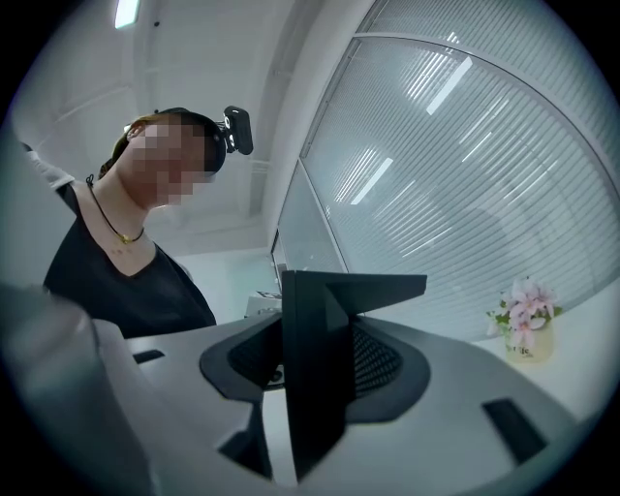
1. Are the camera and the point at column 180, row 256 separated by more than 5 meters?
no
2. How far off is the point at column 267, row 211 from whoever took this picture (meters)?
About 2.498 meters from the camera.
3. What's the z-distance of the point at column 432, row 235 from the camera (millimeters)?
The depth is 417 millimeters.
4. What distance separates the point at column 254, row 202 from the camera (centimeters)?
It's roughly 280.3 centimeters from the lens.
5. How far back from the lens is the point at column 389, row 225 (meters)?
Its depth is about 0.565 meters.
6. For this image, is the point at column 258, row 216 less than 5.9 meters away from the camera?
yes
